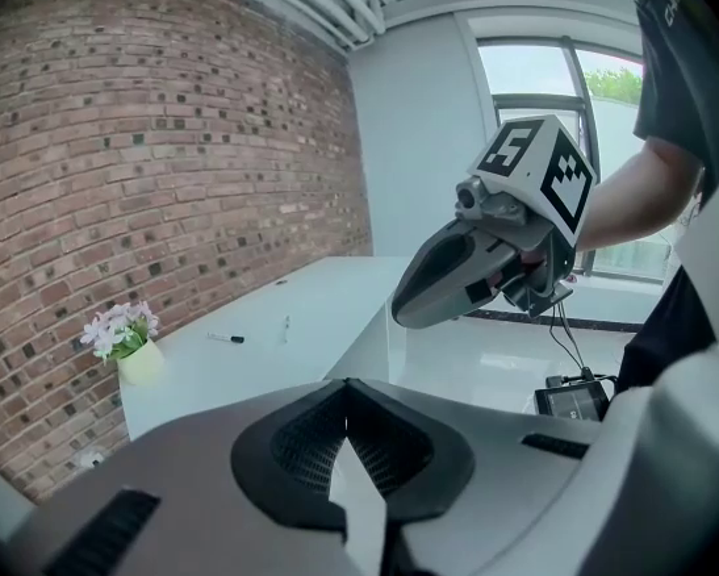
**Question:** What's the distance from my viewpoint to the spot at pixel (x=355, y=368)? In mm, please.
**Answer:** It's roughly 1134 mm from the lens.

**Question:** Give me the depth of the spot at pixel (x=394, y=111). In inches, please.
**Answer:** I'd say 55.0 in.

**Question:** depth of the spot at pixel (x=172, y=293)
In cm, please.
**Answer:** 57.5 cm.

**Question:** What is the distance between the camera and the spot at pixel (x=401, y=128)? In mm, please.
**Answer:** It's about 1447 mm away.

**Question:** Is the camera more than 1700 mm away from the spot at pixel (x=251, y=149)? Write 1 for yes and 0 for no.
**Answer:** 0

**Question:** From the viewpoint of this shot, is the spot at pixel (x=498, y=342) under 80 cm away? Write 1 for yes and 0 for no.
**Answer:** 0

